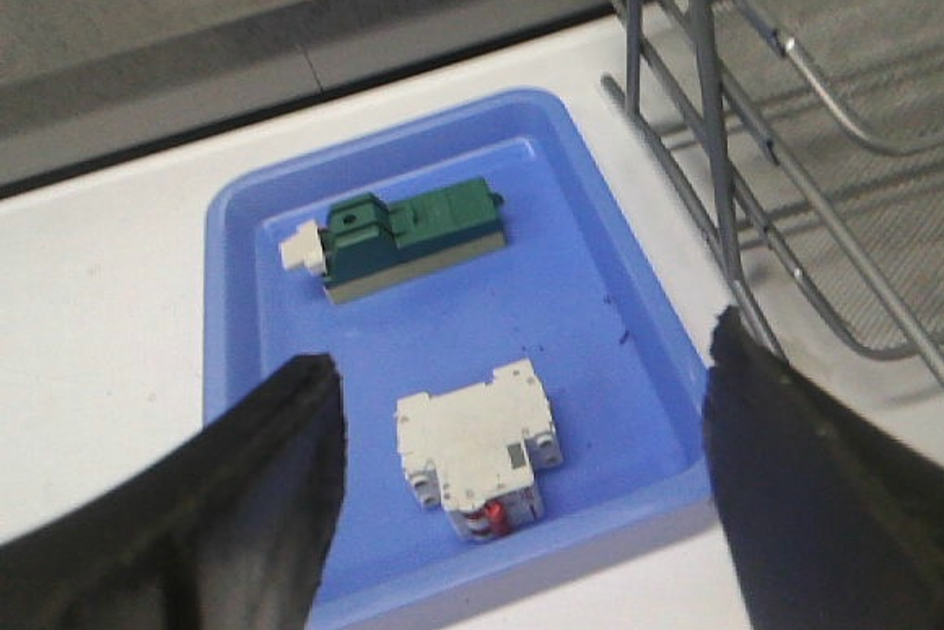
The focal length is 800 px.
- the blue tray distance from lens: 482 millimetres
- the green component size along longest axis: 115 millimetres
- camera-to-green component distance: 488 millimetres
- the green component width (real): 50 millimetres
